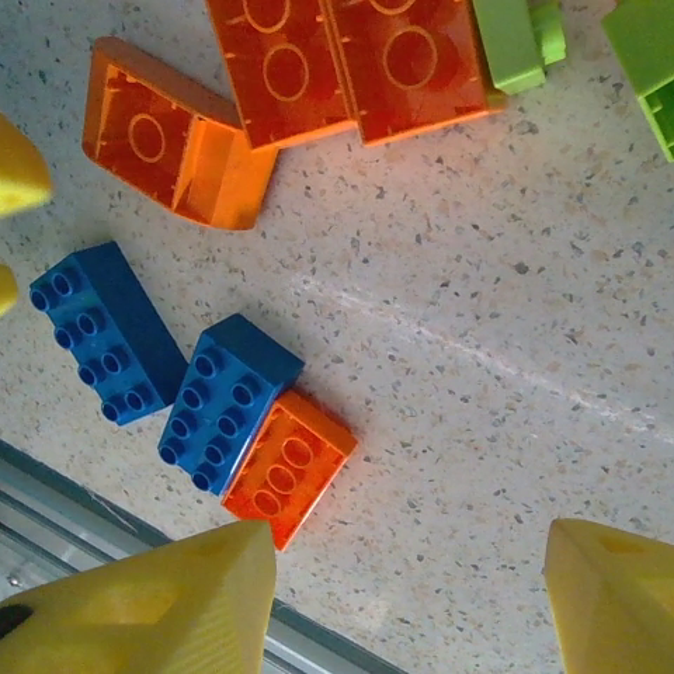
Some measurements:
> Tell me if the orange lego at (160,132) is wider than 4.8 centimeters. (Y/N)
N
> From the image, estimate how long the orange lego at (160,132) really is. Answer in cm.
5.8 centimeters
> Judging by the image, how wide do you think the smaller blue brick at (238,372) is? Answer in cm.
3.2 centimeters
